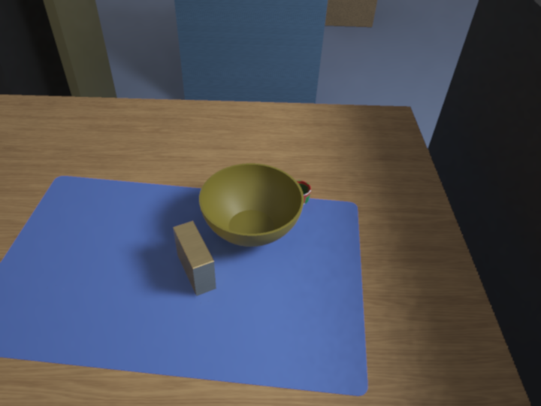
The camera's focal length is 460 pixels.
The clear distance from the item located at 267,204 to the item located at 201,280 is 0.017 meters.
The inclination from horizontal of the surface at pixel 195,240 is 0 deg.
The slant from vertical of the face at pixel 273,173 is 10 deg.
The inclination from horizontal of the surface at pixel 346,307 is 0 deg.
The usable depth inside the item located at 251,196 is 0.066 meters.
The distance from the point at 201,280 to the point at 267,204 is 0.193 meters.
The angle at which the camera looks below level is 44 deg.
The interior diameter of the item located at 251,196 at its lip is 0.153 meters.
